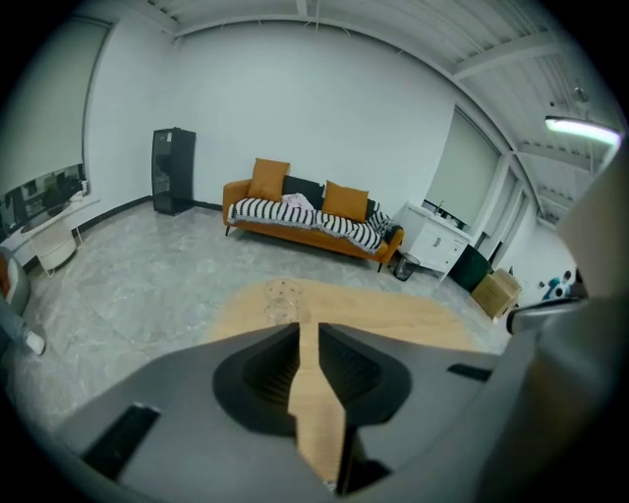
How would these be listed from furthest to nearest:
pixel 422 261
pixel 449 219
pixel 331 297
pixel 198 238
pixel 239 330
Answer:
pixel 449 219
pixel 422 261
pixel 198 238
pixel 331 297
pixel 239 330

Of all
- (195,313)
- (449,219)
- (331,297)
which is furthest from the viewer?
(449,219)

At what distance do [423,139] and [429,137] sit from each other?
123 mm

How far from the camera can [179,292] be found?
738 mm

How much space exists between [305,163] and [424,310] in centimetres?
174.1

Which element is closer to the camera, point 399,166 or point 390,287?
point 390,287

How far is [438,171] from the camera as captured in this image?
5.316 feet

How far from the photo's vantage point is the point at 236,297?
0.37m

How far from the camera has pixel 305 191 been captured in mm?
1630

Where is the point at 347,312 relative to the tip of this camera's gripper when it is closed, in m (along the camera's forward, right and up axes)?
(0.314, 0.097, -0.133)

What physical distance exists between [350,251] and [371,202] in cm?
78.9

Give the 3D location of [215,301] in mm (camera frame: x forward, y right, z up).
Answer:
(789, -592, -304)

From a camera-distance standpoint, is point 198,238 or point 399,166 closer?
point 198,238

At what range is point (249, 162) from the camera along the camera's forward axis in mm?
1544

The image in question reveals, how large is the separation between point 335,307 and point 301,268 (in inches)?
34.61

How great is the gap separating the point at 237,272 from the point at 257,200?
0.72 metres

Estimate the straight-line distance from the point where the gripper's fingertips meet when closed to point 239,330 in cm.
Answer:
28.6

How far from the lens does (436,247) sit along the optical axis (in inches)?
61.89

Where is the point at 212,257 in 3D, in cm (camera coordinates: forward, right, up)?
(108.7, -82.1, -5.3)

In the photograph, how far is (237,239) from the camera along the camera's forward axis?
4.606 feet

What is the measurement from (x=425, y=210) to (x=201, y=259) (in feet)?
7.57

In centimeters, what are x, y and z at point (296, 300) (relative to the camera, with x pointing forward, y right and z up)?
(41.8, -4.8, -14.2)

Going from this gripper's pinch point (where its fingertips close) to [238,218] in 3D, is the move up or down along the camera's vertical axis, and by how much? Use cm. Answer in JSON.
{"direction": "up", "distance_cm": 34.0}

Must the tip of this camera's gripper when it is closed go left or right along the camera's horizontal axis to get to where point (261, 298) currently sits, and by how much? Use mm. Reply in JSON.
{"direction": "left", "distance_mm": 150}

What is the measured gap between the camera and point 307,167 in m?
1.59

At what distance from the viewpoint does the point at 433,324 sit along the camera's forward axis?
454 mm
